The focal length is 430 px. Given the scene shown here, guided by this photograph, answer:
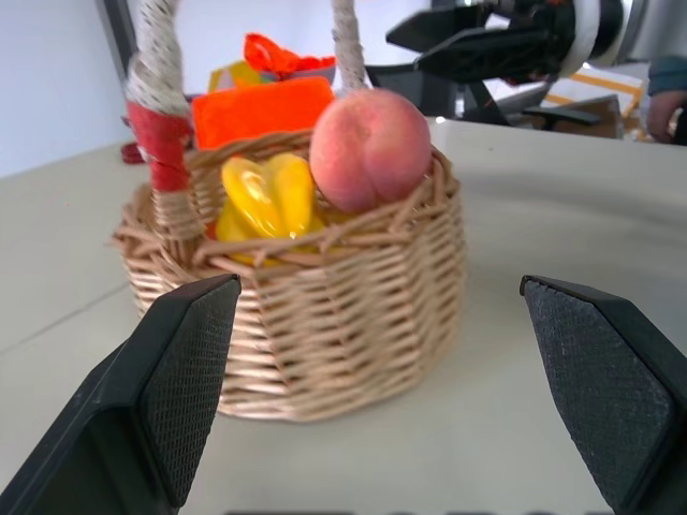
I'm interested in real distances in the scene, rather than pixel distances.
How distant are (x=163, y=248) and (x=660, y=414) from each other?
6.56 inches

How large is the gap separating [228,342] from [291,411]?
12.7 cm

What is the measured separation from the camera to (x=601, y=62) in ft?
0.894

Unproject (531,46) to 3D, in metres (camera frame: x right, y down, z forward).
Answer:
(0.109, -0.123, 0.244)

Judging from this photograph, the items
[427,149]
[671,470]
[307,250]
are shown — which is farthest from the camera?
[427,149]

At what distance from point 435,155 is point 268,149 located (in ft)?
0.451

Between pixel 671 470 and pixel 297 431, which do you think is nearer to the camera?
pixel 671 470

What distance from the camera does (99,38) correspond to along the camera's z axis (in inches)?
33.33

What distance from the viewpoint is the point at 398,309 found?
0.677ft

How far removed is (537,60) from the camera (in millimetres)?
253

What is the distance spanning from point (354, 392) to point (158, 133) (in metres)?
0.147

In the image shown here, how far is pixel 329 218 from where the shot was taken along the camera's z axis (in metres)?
0.252

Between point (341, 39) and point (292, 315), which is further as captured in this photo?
point (341, 39)

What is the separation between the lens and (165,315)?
7.3cm

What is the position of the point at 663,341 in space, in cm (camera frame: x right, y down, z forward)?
(5.1, 1.3, 6.7)

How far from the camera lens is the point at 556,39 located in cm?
25.2

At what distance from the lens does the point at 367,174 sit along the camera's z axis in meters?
0.229

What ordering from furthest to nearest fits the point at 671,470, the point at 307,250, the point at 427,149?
the point at 427,149 → the point at 307,250 → the point at 671,470

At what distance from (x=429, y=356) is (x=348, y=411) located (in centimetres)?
5.4

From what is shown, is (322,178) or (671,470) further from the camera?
(322,178)

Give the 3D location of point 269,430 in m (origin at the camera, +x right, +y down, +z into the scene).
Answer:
(-0.038, 0.089, 0.218)

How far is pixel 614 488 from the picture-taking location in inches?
2.71
